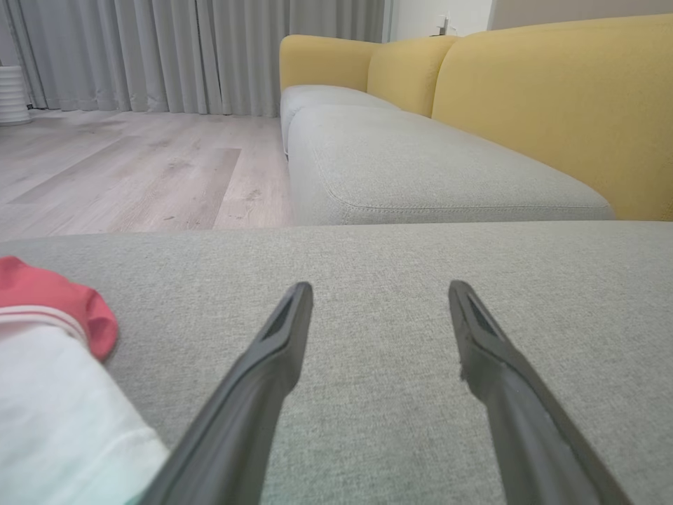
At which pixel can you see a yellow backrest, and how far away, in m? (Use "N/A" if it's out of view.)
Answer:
632,106, 0.585 m
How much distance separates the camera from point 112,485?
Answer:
0.091 m
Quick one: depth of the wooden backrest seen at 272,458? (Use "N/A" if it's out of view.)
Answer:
N/A
